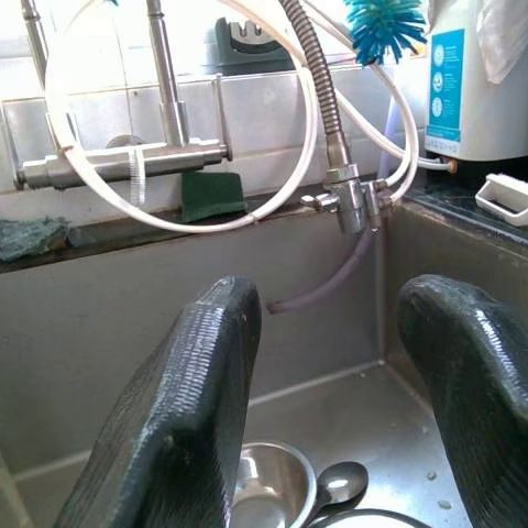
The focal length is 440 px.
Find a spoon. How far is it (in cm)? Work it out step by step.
Pixel: (342, 481)
Endpoints: (320, 474), (338, 504)
Size in the image = √((338 − 320)² + (504 − 474)²) = 35 px
True size ≈ 3.3 cm
Depth = focal length × true size ÷ size in the image = 440 × 3.3 ÷ 35 = 41.5 cm
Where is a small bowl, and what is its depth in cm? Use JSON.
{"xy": [276, 486], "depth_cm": 38.5}
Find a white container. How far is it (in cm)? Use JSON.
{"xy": [480, 120], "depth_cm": 40.6}
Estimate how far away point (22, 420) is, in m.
0.411
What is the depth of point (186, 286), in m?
0.430
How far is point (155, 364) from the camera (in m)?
0.065
